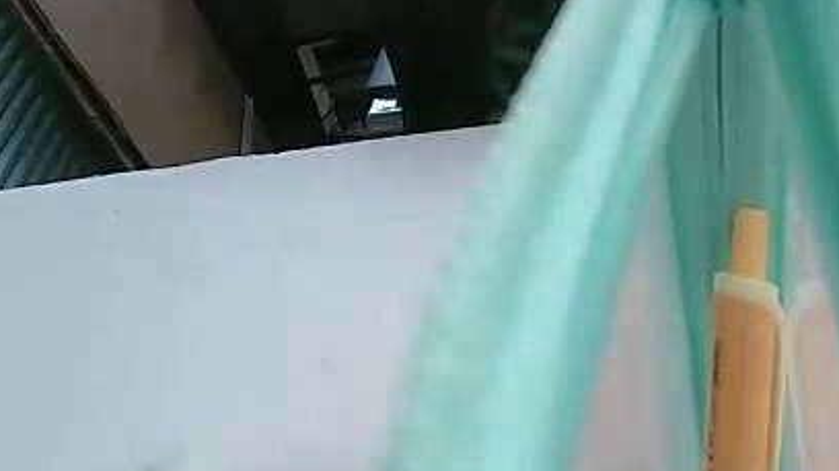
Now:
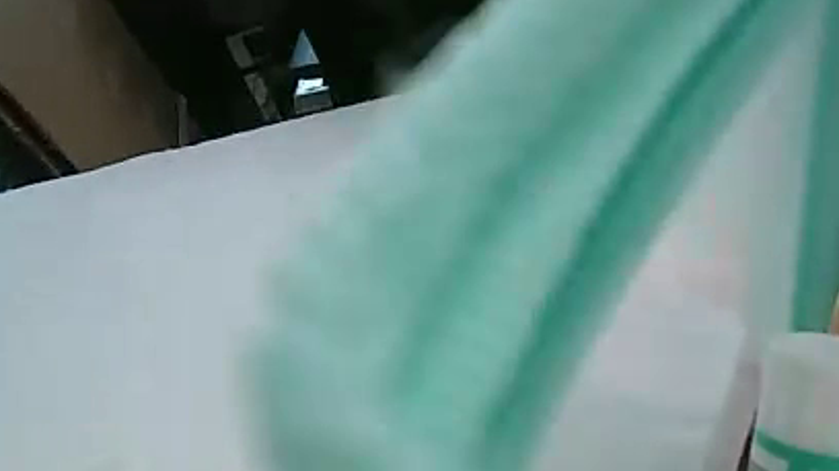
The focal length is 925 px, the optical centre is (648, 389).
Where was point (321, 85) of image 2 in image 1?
[395, 106]
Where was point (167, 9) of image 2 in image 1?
[247, 15]
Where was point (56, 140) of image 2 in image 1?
[127, 129]
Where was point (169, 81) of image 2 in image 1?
[240, 84]
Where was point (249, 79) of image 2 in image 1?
[315, 89]
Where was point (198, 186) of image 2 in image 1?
[275, 192]
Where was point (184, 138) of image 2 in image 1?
[248, 137]
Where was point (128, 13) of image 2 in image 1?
[209, 15]
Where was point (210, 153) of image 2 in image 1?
[289, 162]
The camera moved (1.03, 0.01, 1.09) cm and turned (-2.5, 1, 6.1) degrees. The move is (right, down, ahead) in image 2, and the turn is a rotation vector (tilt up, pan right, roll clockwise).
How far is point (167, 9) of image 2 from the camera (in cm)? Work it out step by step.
Match in image 1: (247, 15)
Lens distortion: small
With the camera's turn undone = (247, 15) rotated by (2.5, -1, -6.1) degrees = (179, 11)
Shift in x = 179 − 167 = 12 px
Pixels from centre = 179 − 648 = -469 px
Depth = (focal length × move right − pixels from centre × move ahead) ÷ shift = (925 × 1.03 − (-469) × 1.09) ÷ 12 = (952.75 − (-511.21)) ÷ 12 = 1463.96 ÷ 12 = 122.0 cm
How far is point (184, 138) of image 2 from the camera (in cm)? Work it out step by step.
Match in image 1: (248, 137)
Lens distortion: small
With the camera's turn undone = (248, 137) rotated by (2.5, -1, -6.1) degrees = (196, 137)
Shift in x = 196 − 184 = 12 px
Pixels from centre = 196 − 648 = -452 px
Depth = (focal length × move right − pixels from centre × move ahead) ÷ shift = (925 × 1.03 − (-452) × 1.09) ÷ 12 = (952.75 − (-492.68)) ÷ 12 = 1445.43 ÷ 12 = 120.5 cm
